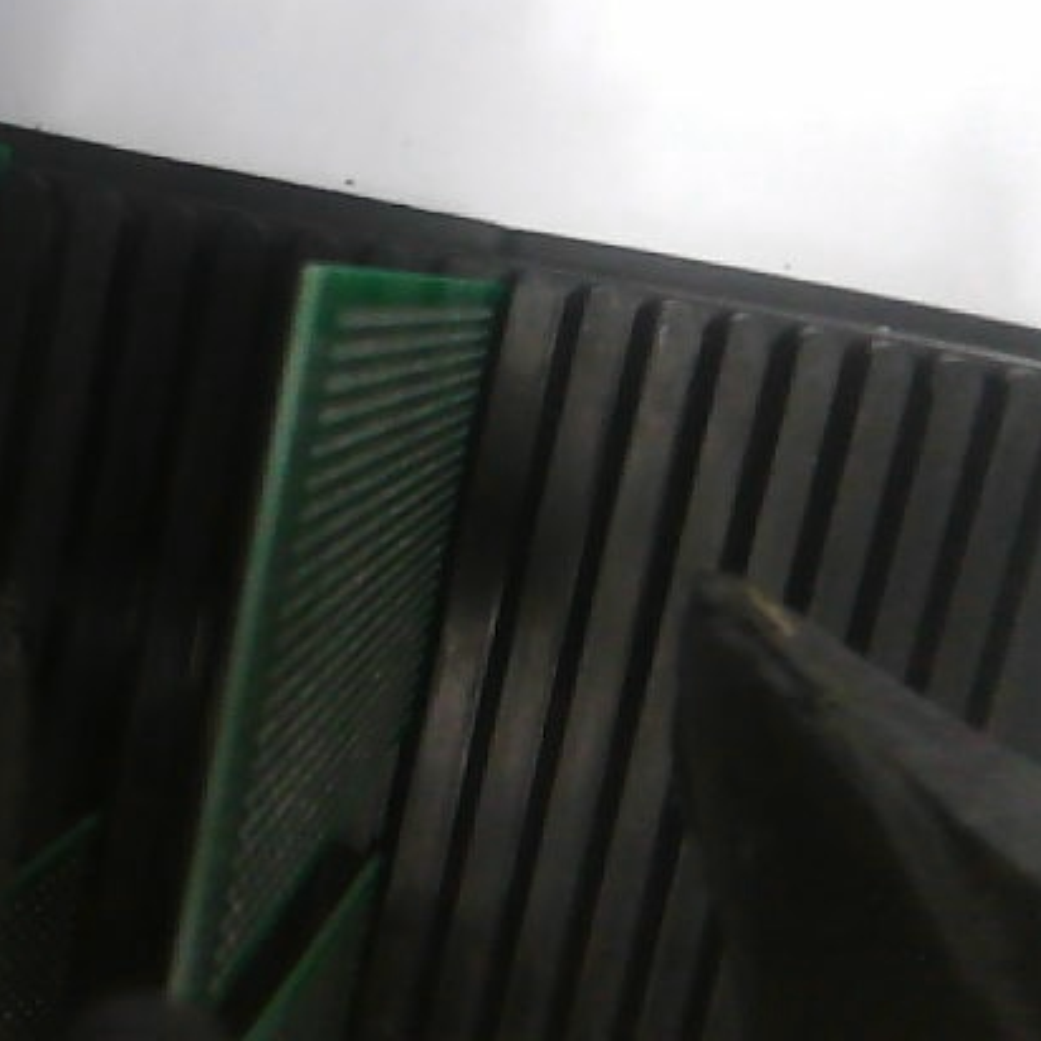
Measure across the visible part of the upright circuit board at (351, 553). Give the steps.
True size ≈ 6.0 cm
Edge pixels: (277, 924), (407, 275)
Size in pixels = √((407 - 277)² + (924 - 275)²) = 662 px
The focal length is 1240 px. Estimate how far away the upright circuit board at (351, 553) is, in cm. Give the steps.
Depth = focal length · true size / size in pixels = 1240 · 6.0 / 662 = 11.2 cm
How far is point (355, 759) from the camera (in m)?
0.134
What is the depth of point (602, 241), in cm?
19.6
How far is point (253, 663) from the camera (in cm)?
9.1
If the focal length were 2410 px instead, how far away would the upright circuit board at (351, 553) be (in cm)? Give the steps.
Depth = focal length · true size / size in pixels = 2410 · 6.0 / 662 = 21.8 cm
